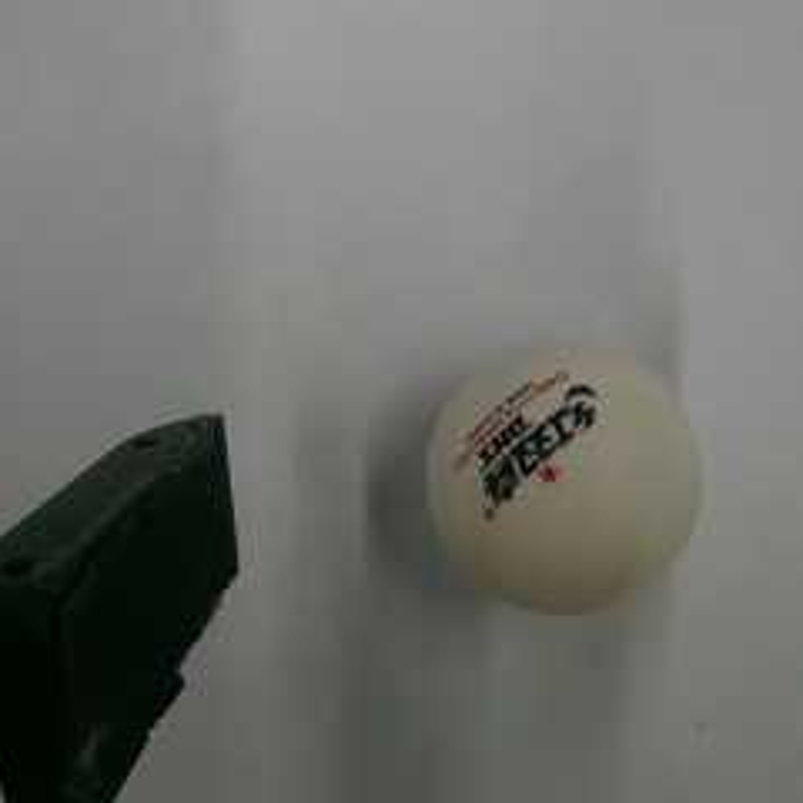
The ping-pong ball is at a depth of 9.2 centimeters.
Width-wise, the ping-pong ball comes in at 3.8 centimeters.
